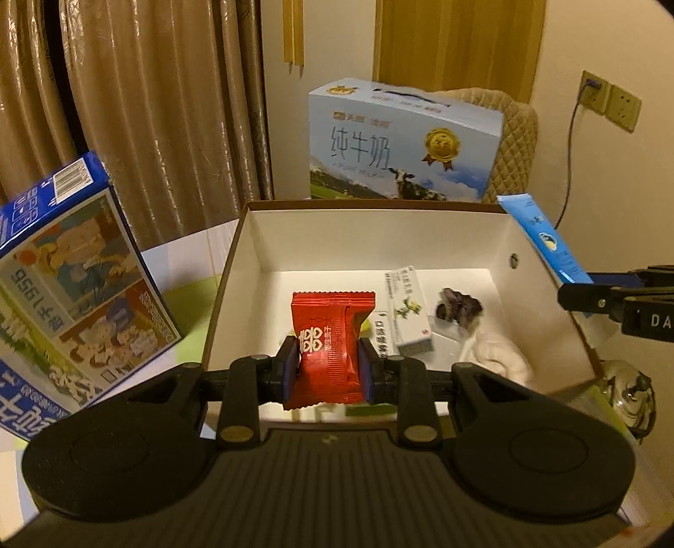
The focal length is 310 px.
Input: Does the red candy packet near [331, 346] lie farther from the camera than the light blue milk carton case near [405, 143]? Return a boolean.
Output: false
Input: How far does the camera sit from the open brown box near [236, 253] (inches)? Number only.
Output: 12.3
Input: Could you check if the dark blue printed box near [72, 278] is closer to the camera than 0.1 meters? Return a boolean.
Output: false
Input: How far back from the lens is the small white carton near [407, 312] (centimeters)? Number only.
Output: 32.6
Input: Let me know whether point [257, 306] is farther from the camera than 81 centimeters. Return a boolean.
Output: false
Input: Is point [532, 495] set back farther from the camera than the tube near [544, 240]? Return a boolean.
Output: false
